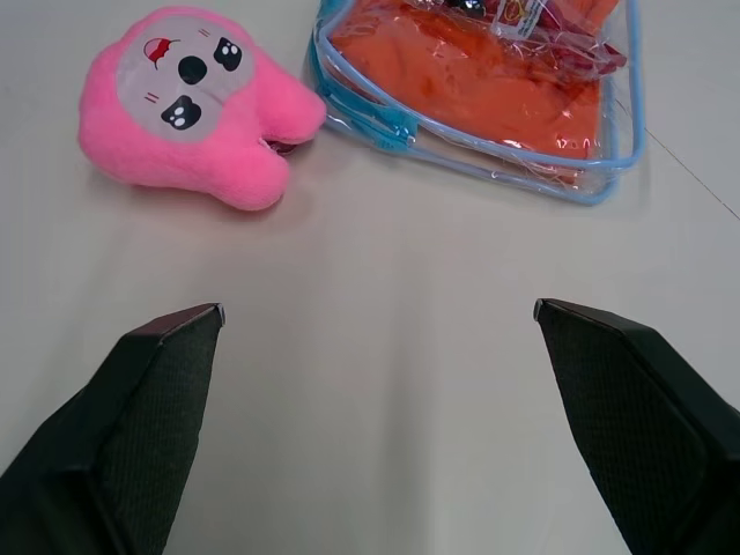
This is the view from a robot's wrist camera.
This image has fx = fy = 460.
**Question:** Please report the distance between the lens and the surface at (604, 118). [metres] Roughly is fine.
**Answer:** 0.26 m

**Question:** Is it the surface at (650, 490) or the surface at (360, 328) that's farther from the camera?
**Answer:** The surface at (360, 328)

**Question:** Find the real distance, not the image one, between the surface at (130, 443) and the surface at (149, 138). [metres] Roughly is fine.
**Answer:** 0.15 m

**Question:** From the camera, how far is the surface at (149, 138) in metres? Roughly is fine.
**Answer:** 0.18 m

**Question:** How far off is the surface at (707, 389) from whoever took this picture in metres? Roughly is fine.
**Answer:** 0.06 m

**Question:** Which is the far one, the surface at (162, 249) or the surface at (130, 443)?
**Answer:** The surface at (162, 249)

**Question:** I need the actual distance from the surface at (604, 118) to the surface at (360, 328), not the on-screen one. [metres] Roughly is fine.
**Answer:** 0.20 m

